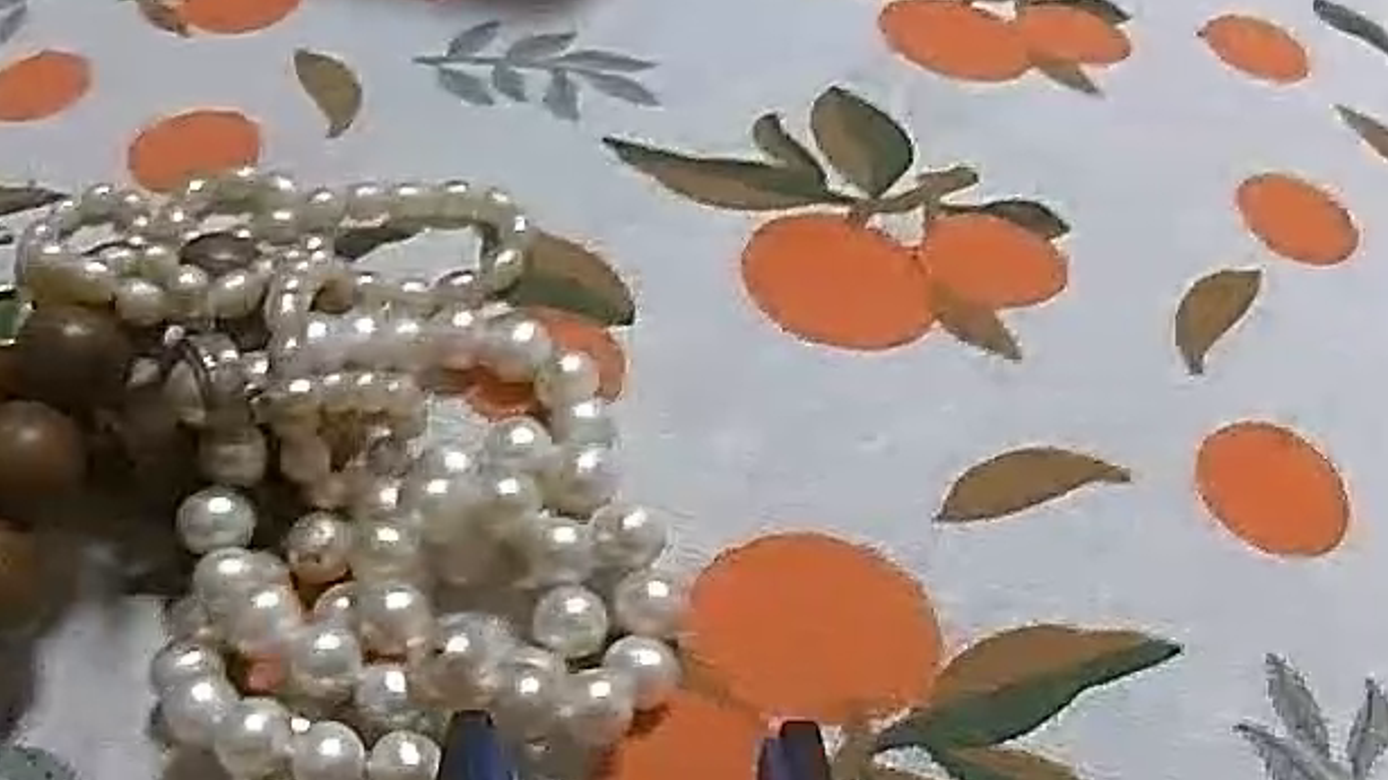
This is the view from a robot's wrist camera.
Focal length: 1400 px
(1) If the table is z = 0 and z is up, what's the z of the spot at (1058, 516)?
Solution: ~0.0 centimetres
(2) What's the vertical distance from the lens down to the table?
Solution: ~12.7 centimetres
